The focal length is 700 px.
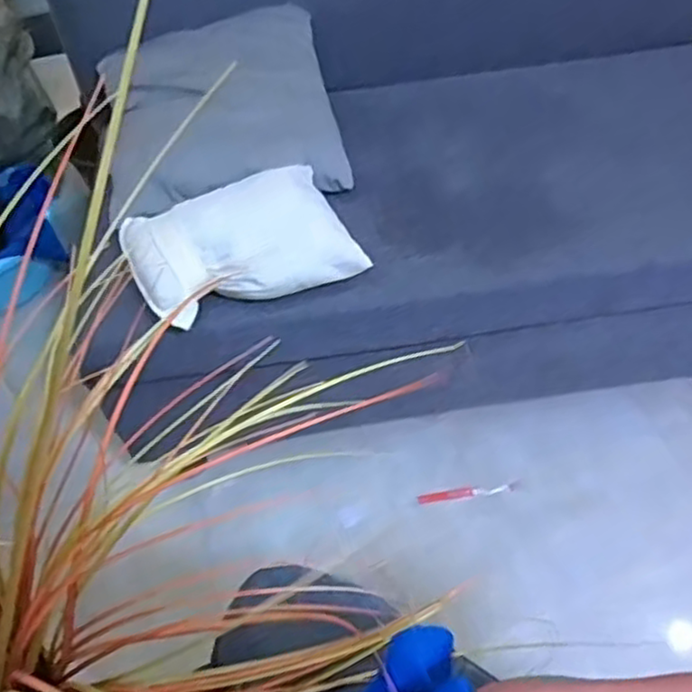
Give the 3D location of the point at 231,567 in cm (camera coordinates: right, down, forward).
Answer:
(-17.4, 33.8, 107.3)

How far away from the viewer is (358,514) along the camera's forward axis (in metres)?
1.134

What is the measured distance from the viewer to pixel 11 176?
4.685 ft

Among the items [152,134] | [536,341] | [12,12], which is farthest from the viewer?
[12,12]

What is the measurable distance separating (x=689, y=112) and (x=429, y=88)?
44.0 centimetres

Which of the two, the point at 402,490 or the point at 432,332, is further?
the point at 402,490

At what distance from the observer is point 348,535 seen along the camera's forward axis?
3.677 feet

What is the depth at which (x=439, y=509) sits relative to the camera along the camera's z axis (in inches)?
46.42

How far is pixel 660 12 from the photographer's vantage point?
1284mm

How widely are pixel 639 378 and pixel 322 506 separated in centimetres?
61.0

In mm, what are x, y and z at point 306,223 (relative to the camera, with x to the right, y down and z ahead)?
(-49, -155, 883)

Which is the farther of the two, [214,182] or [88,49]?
[88,49]

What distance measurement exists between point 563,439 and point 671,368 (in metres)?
0.266

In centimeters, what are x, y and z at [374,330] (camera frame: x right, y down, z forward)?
(4.1, -2.2, 98.8)

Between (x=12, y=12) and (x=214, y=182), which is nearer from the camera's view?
(x=214, y=182)

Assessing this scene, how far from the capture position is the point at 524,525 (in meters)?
1.133

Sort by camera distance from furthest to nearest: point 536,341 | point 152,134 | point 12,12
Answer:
point 12,12 → point 536,341 → point 152,134

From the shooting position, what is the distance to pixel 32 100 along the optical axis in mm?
1514

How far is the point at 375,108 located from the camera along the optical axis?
1164mm

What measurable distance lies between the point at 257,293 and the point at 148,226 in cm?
16.2

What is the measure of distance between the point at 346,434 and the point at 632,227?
2.055ft

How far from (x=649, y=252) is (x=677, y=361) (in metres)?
0.216

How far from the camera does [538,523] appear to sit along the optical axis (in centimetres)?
113.2
